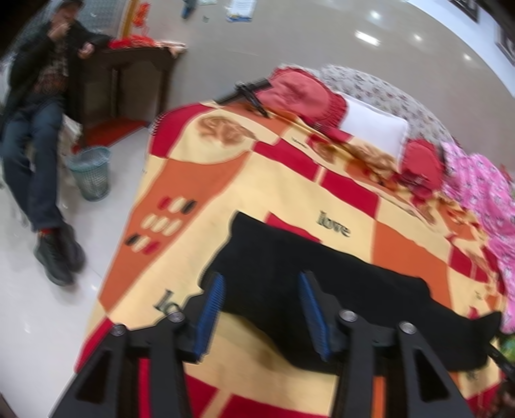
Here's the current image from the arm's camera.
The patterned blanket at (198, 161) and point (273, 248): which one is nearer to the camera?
point (273, 248)
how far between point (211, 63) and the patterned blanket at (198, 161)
Estimated: 126.4 cm.
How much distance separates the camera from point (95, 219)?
I'd estimate 77.9 cm.
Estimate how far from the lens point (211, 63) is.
Estimated at 122.8 cm.
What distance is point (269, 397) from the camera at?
It's roughly 12.1 cm from the lens.
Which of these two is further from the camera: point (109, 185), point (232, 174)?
Point (109, 185) is the farther one.
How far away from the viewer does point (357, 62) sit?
Its depth is about 87.2 cm.
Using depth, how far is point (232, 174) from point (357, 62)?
Somewhere around 114.4 cm.
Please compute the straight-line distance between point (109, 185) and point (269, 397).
~124.4 cm
